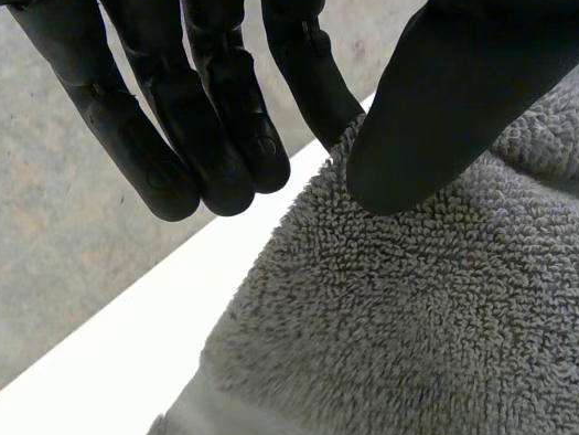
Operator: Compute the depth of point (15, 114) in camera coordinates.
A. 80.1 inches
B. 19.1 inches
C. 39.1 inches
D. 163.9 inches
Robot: B
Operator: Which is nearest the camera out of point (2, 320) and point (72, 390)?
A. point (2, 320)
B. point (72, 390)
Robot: B
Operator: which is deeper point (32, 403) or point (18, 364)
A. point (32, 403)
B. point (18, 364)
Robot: B
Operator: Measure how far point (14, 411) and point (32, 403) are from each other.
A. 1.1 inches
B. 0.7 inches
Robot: A
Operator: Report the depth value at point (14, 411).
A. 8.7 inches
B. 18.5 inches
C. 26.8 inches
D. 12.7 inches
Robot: B
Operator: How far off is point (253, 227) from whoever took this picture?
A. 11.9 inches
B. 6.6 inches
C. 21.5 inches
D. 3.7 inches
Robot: C
